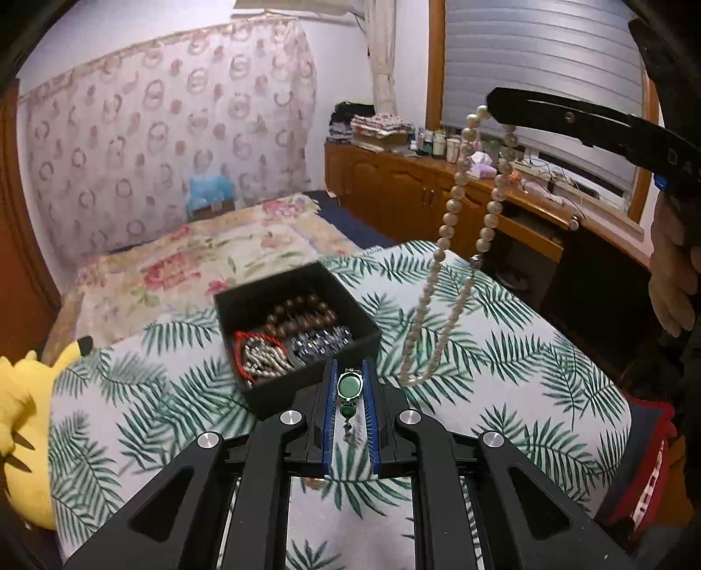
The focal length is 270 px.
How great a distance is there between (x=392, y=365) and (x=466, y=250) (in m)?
1.221

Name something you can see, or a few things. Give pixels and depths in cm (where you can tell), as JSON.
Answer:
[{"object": "black box", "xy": [292, 381], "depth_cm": 20.2}, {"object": "bracelet", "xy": [349, 387]}, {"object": "pearl necklace", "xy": [448, 219]}]

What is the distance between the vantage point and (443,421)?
0.725ft

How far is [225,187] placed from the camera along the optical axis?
169.9 centimetres

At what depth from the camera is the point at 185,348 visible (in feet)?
0.890

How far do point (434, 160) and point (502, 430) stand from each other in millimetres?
1599

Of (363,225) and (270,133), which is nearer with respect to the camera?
(363,225)

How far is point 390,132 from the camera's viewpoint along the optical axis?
145.7 cm

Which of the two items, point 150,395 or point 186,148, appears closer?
point 150,395

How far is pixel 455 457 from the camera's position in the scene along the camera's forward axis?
0.211 ft

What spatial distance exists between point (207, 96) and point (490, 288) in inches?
80.57

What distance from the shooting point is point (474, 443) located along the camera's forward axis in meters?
0.068

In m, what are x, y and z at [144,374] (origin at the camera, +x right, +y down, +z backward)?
(-0.238, 0.087, -0.236)

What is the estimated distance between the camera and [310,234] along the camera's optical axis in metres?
1.114

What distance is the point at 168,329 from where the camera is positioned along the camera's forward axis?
0.949 ft

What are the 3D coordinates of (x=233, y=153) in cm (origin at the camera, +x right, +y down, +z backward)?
(-86.0, -107.2, -164.5)

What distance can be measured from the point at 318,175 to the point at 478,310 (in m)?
2.153

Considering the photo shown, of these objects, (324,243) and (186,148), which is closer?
(324,243)
